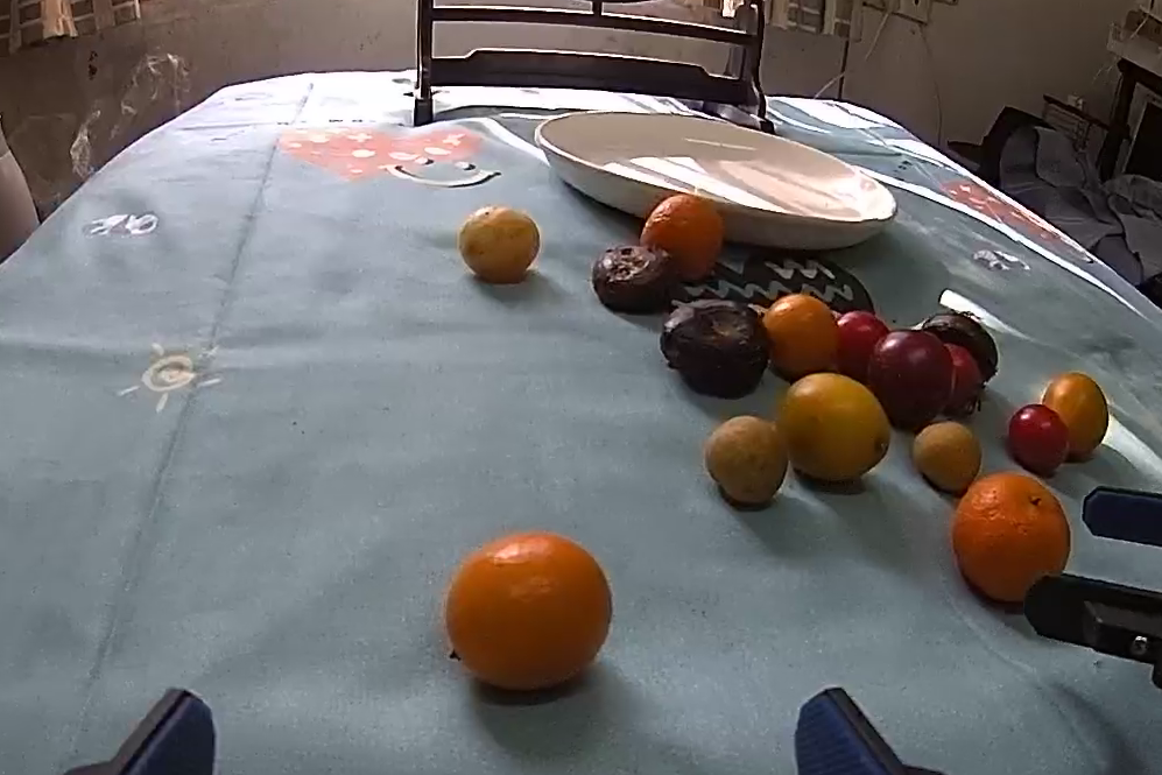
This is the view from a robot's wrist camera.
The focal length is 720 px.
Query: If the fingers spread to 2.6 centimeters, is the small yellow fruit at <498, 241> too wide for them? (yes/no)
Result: Yes
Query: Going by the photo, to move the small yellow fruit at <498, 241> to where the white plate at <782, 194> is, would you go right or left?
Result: Right
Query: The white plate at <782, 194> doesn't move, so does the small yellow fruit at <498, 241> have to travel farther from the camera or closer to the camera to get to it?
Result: Farther
